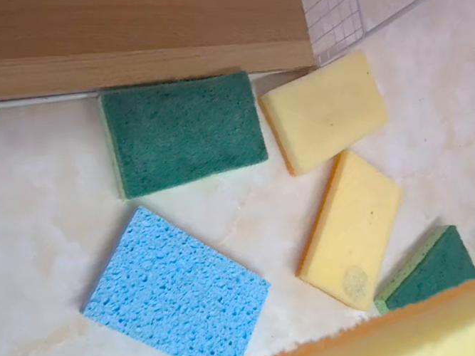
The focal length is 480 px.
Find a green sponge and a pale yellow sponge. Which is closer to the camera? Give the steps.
Green sponge: at (181, 128), depth ≈ 34.5 cm
Pale yellow sponge: at (324, 110), depth ≈ 41.3 cm
Depths: 34.5 < 41.3
Closer: green sponge
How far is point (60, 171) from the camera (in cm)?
31.9
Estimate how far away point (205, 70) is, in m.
0.37
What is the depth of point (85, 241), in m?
0.32
